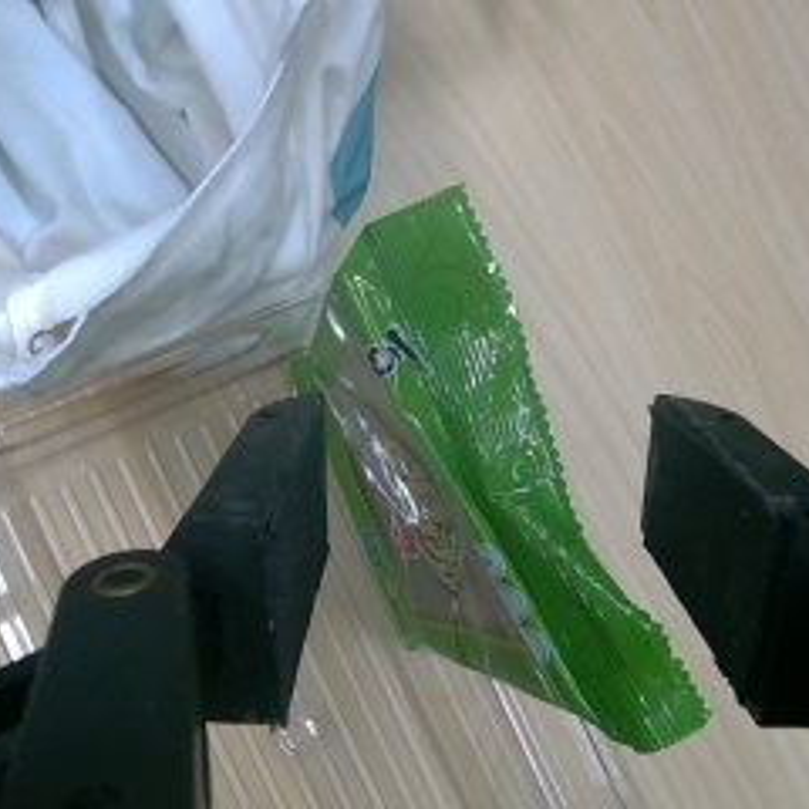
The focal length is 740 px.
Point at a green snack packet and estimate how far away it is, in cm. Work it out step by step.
Pixel: (470, 490)
Endpoints: (354, 246), (576, 715)
Size in the image = √((576 − 354)² + (715 − 246)²) = 519 px
Actual size ≈ 10.5 cm
Distance from the camera = focal length × actual size ÷ size in the image = 740 × 10.5 ÷ 519 = 15.0 cm
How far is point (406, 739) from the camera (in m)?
0.27
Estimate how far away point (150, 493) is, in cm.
26.2
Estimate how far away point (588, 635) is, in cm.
14.0
